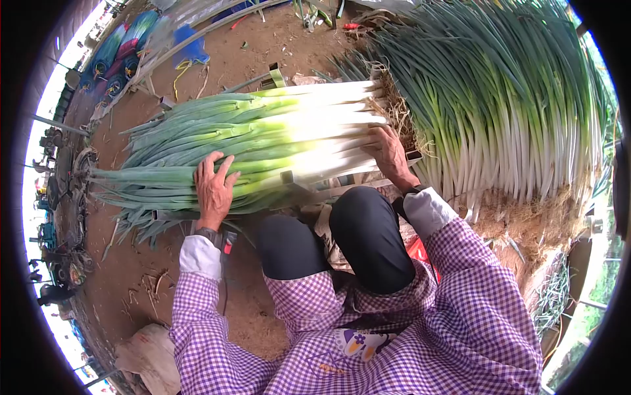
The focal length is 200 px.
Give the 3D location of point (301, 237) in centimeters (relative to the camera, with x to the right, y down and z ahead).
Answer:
(-3.4, 7.9, 32.9)

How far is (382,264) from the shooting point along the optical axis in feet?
1.026

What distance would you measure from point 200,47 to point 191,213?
1.155m

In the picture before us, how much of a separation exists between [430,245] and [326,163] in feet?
0.941

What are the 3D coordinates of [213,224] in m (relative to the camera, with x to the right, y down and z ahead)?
(-0.224, 0.071, 0.371)

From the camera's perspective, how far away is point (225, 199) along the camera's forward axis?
15.41 inches

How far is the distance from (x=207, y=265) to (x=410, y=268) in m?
0.381

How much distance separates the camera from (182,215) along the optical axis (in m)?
0.481

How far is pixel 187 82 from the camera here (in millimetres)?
970

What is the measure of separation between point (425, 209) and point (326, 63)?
0.893 meters

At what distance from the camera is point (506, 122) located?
0.435m

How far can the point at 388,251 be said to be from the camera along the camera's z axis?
305 mm

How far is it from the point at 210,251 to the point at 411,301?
0.397 meters

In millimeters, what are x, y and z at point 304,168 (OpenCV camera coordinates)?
(-40, -50, 462)

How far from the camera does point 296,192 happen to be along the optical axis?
2.001ft

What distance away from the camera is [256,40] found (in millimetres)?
974

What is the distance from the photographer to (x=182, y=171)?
0.384 meters

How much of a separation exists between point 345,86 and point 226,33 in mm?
1231
